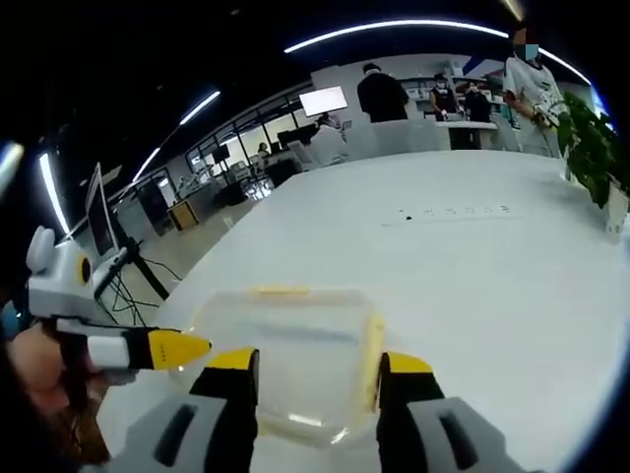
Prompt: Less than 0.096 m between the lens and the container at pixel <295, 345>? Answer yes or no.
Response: no

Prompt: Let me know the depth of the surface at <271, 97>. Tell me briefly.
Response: About 4.09 m.

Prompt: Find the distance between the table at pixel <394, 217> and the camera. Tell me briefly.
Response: Maybe 0.36 m.

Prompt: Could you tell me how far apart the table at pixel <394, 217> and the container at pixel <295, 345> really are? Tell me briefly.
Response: Just about 0.28 m.

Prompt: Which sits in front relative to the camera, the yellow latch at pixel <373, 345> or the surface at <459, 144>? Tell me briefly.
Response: Should be the yellow latch at pixel <373, 345>.

